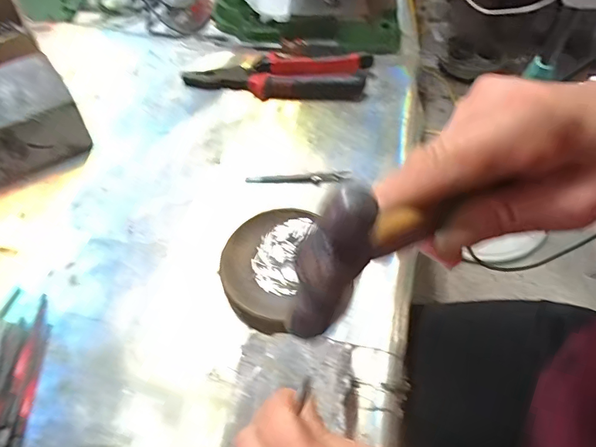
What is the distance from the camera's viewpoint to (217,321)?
36.4 cm

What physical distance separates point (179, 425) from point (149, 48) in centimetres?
47.3

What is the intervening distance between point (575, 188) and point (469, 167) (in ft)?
0.15

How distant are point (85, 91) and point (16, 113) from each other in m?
0.13

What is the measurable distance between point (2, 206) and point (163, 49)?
0.933 ft

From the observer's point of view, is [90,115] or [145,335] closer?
[145,335]

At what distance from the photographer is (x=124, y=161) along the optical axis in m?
0.47

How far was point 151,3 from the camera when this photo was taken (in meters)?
0.63

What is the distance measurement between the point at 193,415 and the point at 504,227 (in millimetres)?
261

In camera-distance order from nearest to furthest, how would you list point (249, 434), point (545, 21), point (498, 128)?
point (498, 128)
point (249, 434)
point (545, 21)

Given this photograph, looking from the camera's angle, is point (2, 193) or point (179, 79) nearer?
point (2, 193)

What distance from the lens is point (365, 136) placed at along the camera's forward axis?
488mm

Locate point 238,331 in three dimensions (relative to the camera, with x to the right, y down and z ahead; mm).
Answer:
(-49, 88, 360)

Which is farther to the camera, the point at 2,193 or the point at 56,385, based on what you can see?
the point at 2,193

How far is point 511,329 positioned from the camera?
1.385 ft

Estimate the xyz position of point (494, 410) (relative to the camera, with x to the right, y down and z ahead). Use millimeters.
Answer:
(191, 181, 426)

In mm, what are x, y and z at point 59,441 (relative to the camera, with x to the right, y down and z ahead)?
(-172, 157, 317)

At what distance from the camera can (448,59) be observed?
135.3cm

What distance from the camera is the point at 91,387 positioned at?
33.6 cm

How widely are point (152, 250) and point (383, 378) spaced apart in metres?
0.23

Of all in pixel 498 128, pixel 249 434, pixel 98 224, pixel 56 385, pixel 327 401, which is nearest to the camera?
pixel 498 128

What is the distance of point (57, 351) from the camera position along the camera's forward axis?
13.77 inches

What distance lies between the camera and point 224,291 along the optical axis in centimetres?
37.6
